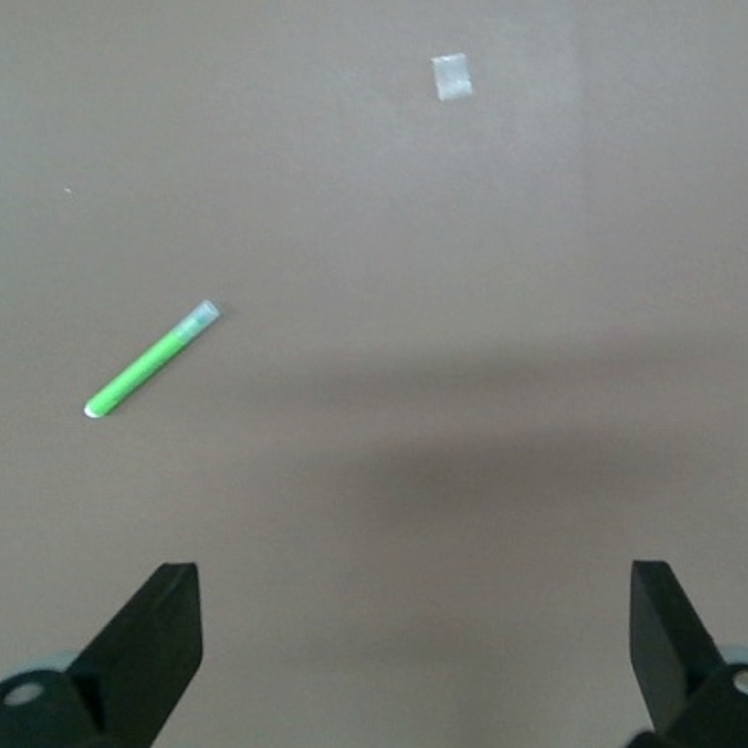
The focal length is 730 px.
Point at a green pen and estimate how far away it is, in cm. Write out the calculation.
Position in the image: (195, 323)
Edge pixels: (87, 416), (215, 306)
Size in the image = √((215 - 87)² + (416 - 306)²) = 169 px
Actual size ≈ 13.4 cm
Distance from the camera = focal length × actual size / size in the image = 730 × 13.4 / 169 = 57.9 cm
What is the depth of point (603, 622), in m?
0.584
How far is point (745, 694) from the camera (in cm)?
10.1
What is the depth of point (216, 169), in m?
0.547
